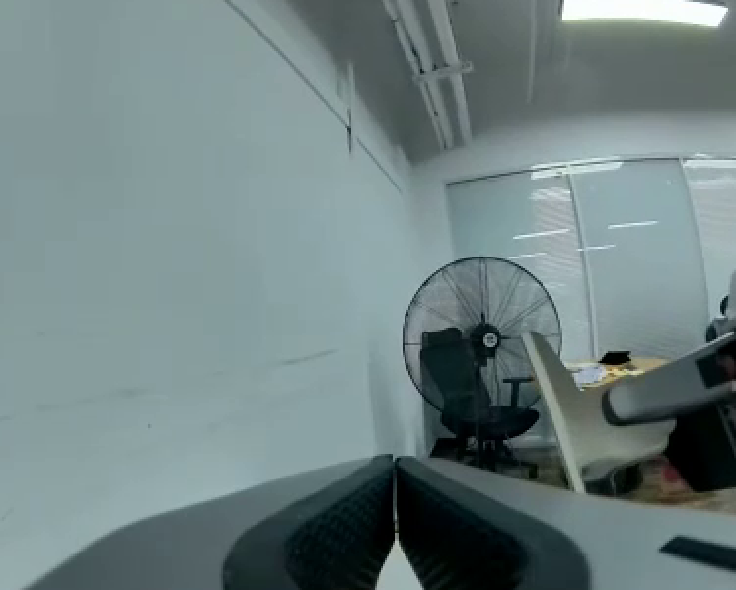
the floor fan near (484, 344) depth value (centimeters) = 126
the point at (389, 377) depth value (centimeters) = 156
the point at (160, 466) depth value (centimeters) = 44
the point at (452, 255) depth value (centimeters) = 241
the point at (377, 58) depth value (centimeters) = 203
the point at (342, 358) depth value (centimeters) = 112
